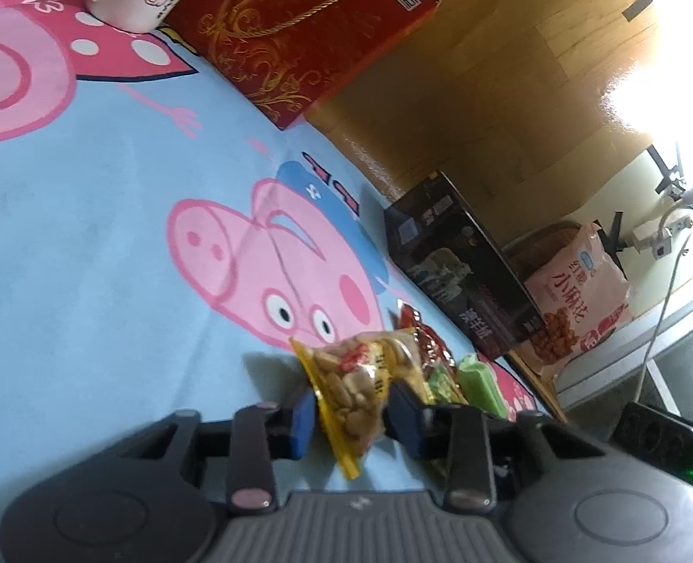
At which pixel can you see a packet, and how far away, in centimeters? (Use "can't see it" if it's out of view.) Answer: column 355, row 384, 14.5cm
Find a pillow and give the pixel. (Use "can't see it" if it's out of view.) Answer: can't see it
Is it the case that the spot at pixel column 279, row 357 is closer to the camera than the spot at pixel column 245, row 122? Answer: Yes.
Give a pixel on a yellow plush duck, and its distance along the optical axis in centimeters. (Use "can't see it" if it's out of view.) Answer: can't see it
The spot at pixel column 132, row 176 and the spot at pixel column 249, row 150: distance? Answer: 11.7cm.
